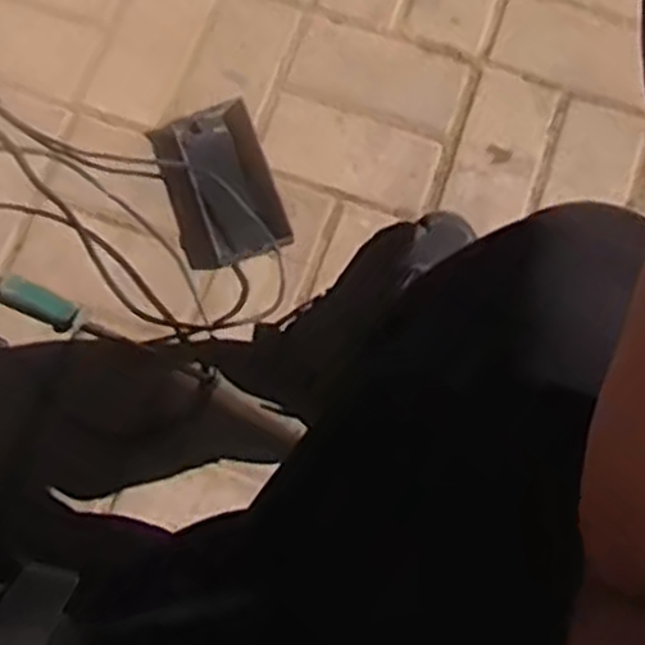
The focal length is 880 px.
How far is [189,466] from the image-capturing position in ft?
2.806

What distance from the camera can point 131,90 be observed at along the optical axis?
94.2cm

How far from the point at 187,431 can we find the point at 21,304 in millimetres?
211

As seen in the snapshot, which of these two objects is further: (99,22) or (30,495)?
(99,22)

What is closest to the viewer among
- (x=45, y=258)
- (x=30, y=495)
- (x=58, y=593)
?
(x=58, y=593)

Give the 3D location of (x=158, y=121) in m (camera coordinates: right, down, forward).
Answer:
(-0.174, -0.213, 0.934)

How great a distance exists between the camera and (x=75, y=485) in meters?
0.841

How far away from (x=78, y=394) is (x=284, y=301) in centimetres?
21.4

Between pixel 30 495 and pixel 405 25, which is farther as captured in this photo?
pixel 405 25

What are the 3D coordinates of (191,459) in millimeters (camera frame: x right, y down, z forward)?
(-125, 131, 855)

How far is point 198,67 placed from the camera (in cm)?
95.1

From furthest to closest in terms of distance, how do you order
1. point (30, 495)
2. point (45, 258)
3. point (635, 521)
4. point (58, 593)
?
1. point (45, 258)
2. point (30, 495)
3. point (58, 593)
4. point (635, 521)

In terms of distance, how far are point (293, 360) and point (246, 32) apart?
368 mm

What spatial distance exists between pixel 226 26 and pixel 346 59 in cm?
13.7

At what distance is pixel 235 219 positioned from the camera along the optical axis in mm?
891

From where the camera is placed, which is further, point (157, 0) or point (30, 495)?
point (157, 0)

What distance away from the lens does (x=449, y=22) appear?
0.956m

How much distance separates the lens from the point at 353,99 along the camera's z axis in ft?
3.095

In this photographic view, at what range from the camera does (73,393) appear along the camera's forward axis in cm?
85.2

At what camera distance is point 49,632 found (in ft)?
1.517

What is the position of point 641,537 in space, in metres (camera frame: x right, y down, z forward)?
(0.115, 0.078, 0.318)

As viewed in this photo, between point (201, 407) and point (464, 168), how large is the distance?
367 millimetres

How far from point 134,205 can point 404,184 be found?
0.280 m
